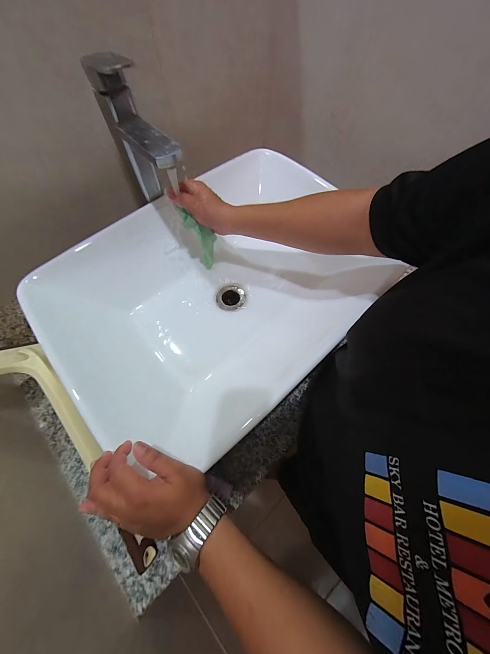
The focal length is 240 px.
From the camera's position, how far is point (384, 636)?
134 mm

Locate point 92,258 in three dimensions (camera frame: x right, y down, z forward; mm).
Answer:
(-277, -124, 444)

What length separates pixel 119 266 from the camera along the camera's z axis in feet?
1.52

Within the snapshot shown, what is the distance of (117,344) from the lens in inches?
16.04

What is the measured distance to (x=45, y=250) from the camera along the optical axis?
1.670 ft

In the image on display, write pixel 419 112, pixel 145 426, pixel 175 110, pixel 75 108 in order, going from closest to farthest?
1. pixel 145 426
2. pixel 75 108
3. pixel 419 112
4. pixel 175 110

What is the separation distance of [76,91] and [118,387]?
46.2cm

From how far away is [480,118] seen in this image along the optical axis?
0.38 m

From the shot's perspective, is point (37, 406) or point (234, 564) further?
point (37, 406)

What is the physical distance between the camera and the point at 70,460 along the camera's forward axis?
1.312 ft

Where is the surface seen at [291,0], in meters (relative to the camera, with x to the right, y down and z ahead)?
(0.096, -0.672, 0.505)

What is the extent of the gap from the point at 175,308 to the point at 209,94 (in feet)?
1.53

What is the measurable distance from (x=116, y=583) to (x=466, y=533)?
441 millimetres

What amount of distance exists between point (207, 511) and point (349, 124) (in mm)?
738

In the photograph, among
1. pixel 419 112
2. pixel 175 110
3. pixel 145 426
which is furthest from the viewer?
pixel 175 110

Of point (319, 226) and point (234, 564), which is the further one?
point (319, 226)

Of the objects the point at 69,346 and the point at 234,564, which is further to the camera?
the point at 69,346

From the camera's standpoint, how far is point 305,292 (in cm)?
49.2

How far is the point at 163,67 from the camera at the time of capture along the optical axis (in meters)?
0.43

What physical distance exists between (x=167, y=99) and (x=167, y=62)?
0.171 ft

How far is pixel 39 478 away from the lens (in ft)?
1.15

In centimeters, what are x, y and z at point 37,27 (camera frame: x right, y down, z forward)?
(-27.0, -38.9, 31.8)

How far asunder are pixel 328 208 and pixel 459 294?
0.628ft
